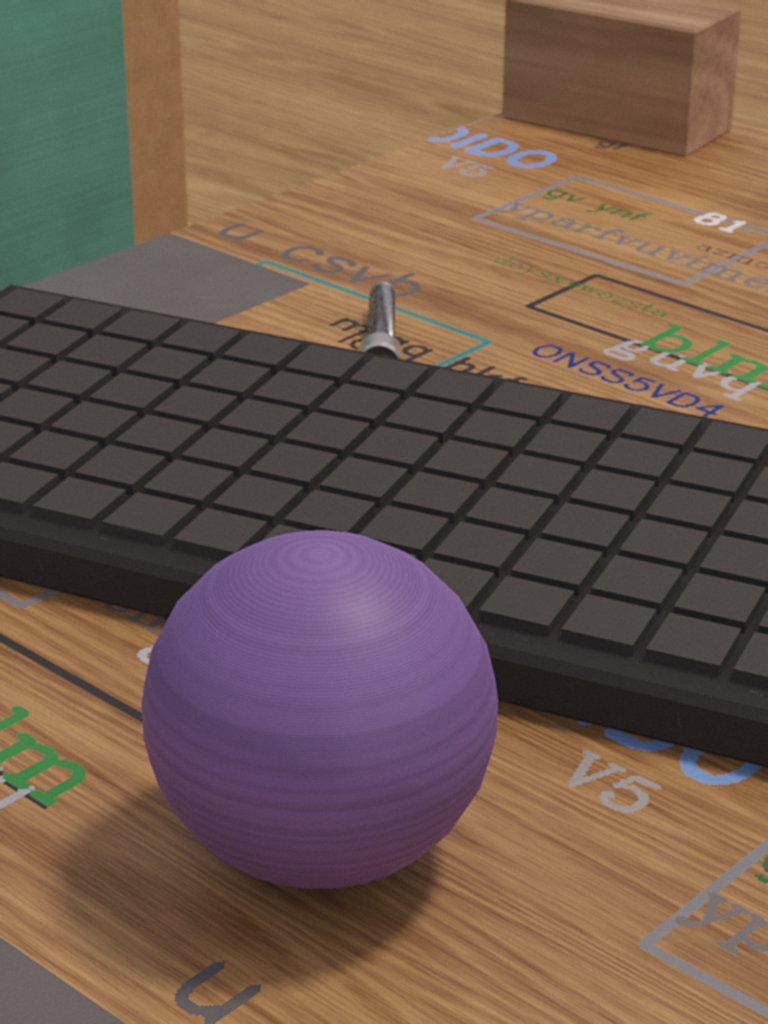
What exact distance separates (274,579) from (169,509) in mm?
129

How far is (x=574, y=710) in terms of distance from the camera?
46.0 cm

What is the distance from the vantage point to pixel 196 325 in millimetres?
605

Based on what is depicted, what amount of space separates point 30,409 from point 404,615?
0.202 m

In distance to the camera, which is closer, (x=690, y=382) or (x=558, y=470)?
(x=558, y=470)

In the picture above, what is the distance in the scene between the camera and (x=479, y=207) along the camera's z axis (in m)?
0.735

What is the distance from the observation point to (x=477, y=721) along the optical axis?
39.1 centimetres

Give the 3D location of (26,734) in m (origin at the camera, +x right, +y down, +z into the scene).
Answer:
(-0.076, 0.047, 0.458)

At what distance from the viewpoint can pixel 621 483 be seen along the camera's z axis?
0.523 metres

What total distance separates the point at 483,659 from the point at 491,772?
0.056 m

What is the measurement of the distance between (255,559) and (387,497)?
0.424 ft

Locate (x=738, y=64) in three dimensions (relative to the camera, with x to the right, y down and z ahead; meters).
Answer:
(0.523, -0.661, 3.199)

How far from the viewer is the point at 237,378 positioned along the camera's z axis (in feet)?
1.885

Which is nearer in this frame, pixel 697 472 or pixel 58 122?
pixel 697 472

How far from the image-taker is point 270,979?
15.37 inches

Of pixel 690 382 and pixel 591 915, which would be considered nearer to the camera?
pixel 591 915

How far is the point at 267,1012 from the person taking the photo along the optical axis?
38.3 centimetres

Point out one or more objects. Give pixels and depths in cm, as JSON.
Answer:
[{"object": "keyboard", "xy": [416, 460], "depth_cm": 53.3}, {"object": "bolt", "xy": [381, 322], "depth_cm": 62.5}]
